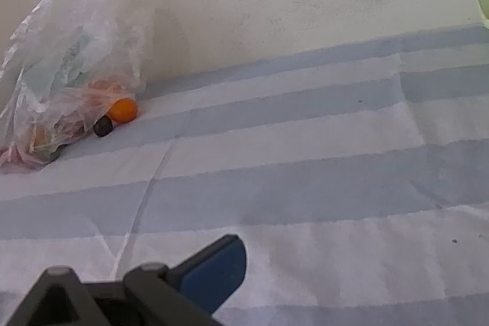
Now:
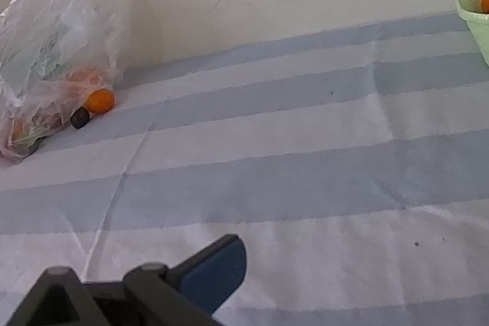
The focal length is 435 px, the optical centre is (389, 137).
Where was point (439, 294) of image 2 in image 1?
[480, 287]
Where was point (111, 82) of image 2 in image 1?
[134, 92]
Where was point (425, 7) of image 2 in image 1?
[445, 21]
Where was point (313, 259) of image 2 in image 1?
[353, 258]
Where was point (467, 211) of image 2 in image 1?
out of view
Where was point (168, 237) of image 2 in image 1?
[200, 240]
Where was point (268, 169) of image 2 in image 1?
[301, 174]
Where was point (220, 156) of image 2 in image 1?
[251, 162]
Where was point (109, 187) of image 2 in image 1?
[137, 193]
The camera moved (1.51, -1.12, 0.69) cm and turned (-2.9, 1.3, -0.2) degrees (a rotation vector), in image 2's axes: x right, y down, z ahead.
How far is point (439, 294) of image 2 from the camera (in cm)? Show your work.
In image 1: (480, 287)
Lens distortion: too large to triangulate
Depth ≈ 19.1 cm
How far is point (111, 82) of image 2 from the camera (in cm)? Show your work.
In image 1: (134, 92)
Lens distortion: too large to triangulate
Depth ≈ 43.8 cm
